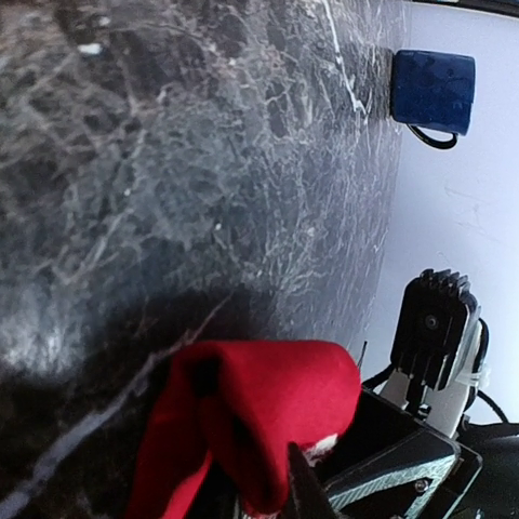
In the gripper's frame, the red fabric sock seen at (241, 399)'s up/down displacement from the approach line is 1.0 inches up.
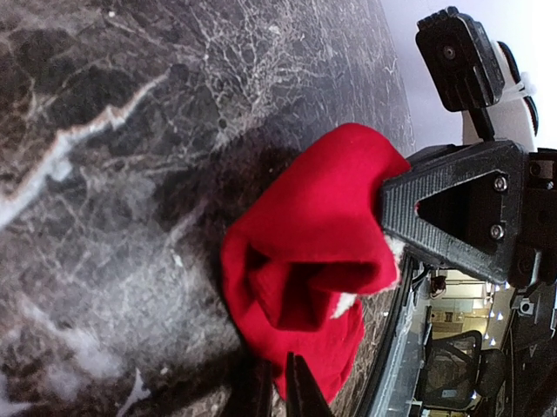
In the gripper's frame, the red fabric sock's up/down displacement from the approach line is 1.7 inches up.
